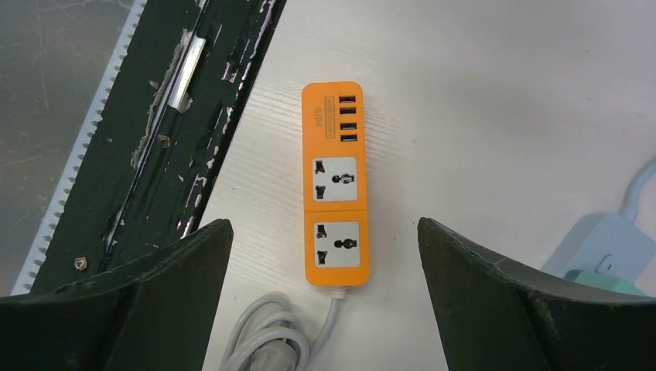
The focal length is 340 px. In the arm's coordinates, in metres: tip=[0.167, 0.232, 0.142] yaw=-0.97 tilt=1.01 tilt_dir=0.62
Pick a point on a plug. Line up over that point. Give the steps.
Plug: at (606, 247)
Spot straight below the gripper: (327, 225)
Error right in the picture ≈ 0.206 m
Error up in the picture ≈ -0.016 m
Picture right, in the arm's axes = (cos(yaw), sin(yaw)) = (cos(-0.97), sin(-0.97)) = (0.565, -0.825)
Picture up, in the arm's axes = (-sin(yaw), cos(yaw)) = (0.825, 0.565)
Move = error right * picture right + error up * picture up = 0.206 * (0.565, -0.825) + (-0.016) * (0.825, 0.565) = (0.103, -0.179) m
Target = tip + move = (0.167, 0.232) + (0.103, -0.179) = (0.270, 0.053) m
Length of the move = sqrt(0.103^2 + (-0.179)^2) = 0.207 m
Already lined up (within 0.02 m)? 0.207 >= 0.02, so no
